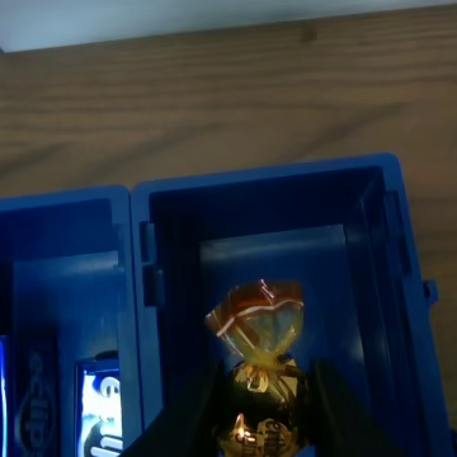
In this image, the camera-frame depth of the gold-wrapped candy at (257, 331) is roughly 8.8 cm.
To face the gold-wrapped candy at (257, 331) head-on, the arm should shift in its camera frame up.
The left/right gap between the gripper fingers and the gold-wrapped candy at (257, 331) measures 0.4 cm left.
